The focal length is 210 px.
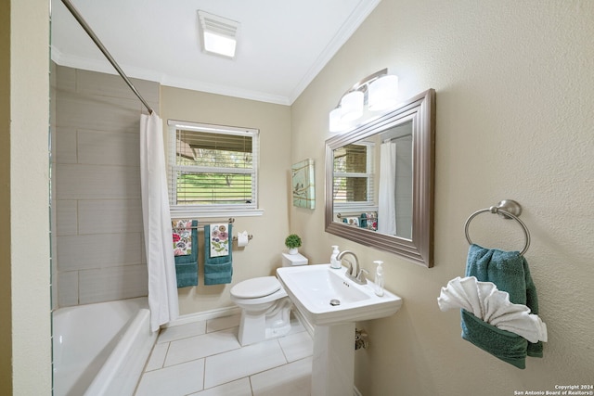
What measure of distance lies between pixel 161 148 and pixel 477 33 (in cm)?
217

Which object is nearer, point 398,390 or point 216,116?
point 398,390

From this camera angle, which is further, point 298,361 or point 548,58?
point 298,361

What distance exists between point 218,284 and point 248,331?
0.59 m

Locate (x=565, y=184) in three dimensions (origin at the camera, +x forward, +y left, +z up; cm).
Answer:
(56, -74, 4)

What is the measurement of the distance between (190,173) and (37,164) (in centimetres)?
176

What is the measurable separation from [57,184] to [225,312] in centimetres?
188

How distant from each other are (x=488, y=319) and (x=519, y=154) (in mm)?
515

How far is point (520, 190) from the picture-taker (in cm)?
65

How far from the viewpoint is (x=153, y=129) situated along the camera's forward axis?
5.97 feet

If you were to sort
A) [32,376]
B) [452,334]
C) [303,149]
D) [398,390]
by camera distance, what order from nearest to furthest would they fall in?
[32,376] → [452,334] → [398,390] → [303,149]

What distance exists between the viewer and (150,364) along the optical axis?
161cm

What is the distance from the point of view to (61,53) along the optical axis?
1.62 m

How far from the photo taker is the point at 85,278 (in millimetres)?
1778

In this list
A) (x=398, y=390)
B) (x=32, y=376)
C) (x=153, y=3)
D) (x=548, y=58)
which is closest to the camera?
(x=32, y=376)

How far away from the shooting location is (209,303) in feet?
7.25

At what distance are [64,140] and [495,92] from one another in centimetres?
274

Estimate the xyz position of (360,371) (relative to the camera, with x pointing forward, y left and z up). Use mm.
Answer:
(1330, -411, -1123)

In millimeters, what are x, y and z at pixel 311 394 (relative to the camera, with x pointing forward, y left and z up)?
(1312, -92, -1255)

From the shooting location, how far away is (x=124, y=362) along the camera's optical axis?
1.19 m

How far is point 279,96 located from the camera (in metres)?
2.41

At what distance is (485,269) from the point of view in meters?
0.65

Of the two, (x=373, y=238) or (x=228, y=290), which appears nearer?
(x=373, y=238)
